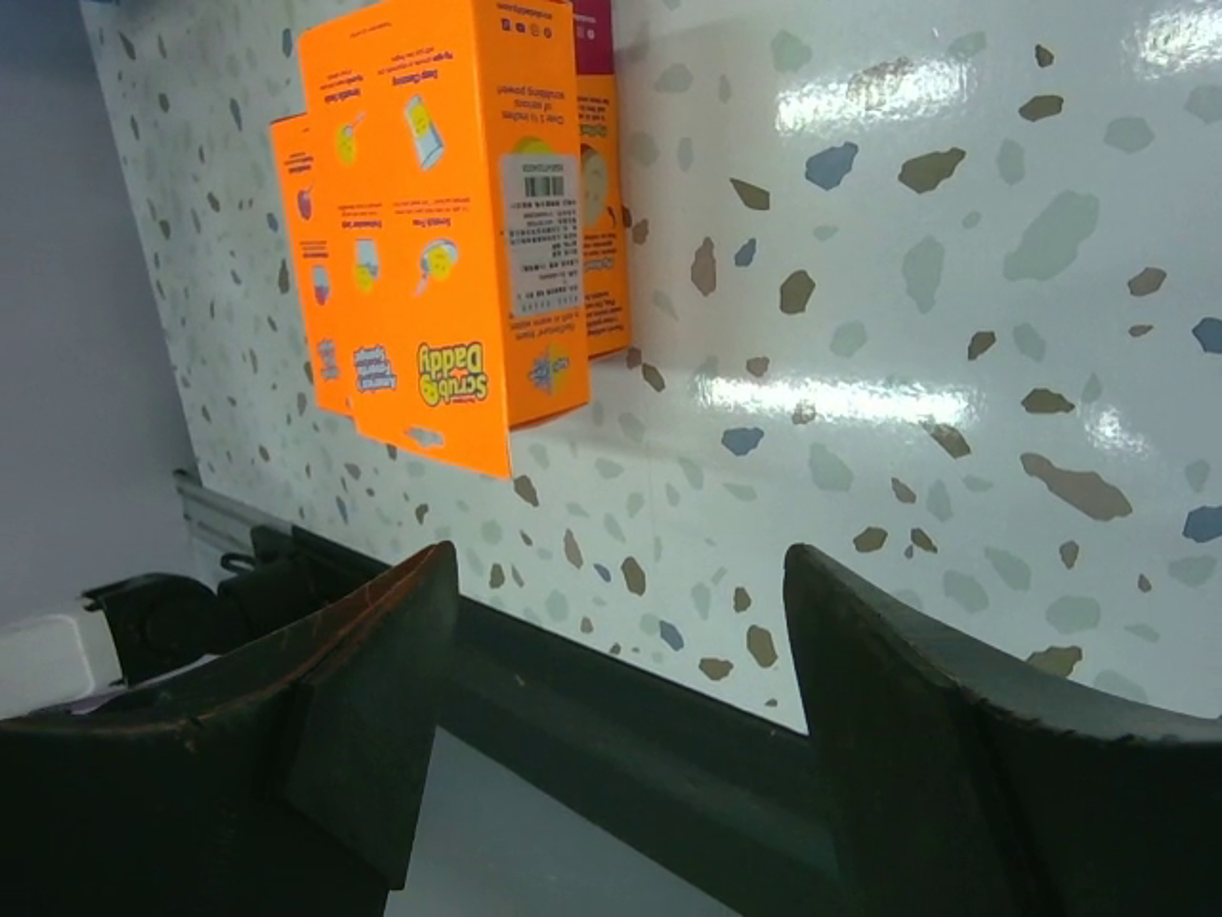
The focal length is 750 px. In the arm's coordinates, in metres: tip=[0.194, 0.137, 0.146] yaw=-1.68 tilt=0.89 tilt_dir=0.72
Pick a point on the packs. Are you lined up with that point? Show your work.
Packs: at (449, 230)
Going straight down, the gripper lands at: (907, 426)
Gap right in the picture ~ -0.119 m
Gap up in the picture ~ 0.061 m
Picture right, in the arm's axes = (cos(yaw), sin(yaw)) = (cos(-1.68), sin(-1.68)) = (-0.109, -0.994)
Picture up, in the arm's axes = (-sin(yaw), cos(yaw)) = (0.994, -0.109)
Move = gap right * picture right + gap up * picture up = -0.119 * (-0.109, -0.994) + 0.061 * (0.994, -0.109) = (0.074, 0.112) m
Target = tip + move = (0.194, 0.137) + (0.074, 0.112) = (0.268, 0.249) m
Distance to move = sqrt(0.074**2 + 0.112**2) = 0.134 m
Lined up (within 0.02 m)? 0.134 >= 0.02, so no
